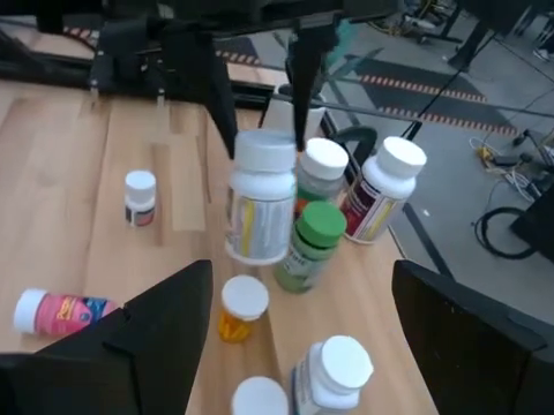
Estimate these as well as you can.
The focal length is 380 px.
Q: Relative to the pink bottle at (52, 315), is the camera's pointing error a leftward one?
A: No.
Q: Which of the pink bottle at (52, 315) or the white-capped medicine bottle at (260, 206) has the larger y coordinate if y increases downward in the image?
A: The pink bottle.
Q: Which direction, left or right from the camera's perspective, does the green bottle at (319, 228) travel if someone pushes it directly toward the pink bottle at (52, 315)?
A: Left.
